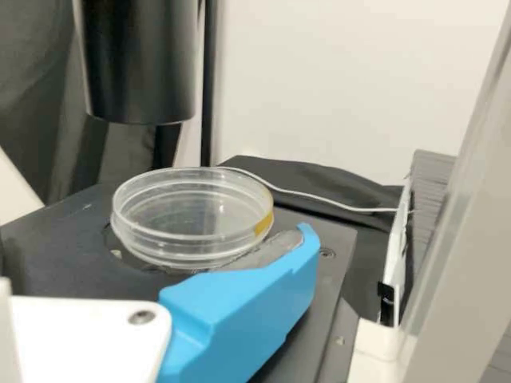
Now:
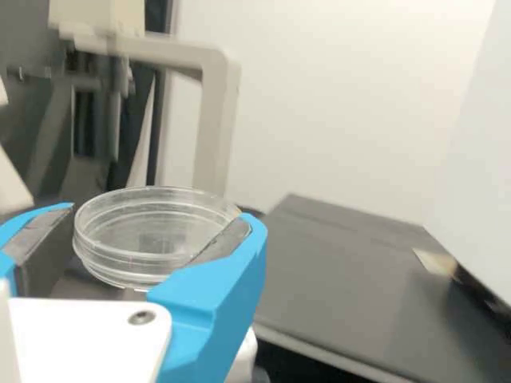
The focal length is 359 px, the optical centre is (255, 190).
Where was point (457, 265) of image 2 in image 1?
out of view
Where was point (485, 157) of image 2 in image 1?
out of view
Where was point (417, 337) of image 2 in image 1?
out of view
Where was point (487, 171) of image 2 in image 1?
out of view
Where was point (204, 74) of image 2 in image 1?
out of view
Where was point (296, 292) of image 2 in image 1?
out of view
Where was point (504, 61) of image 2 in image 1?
out of view
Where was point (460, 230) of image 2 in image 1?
out of view
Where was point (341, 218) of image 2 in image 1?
out of view
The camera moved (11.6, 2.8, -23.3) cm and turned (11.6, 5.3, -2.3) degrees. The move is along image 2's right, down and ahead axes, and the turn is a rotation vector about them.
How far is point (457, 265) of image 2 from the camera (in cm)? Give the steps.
Same point in image 1: out of view, so can't triangulate
Depth by eye ≈ 51.7 cm
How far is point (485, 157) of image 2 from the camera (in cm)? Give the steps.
Same point in image 1: out of view, so can't triangulate
Depth by eye ≈ 43.6 cm
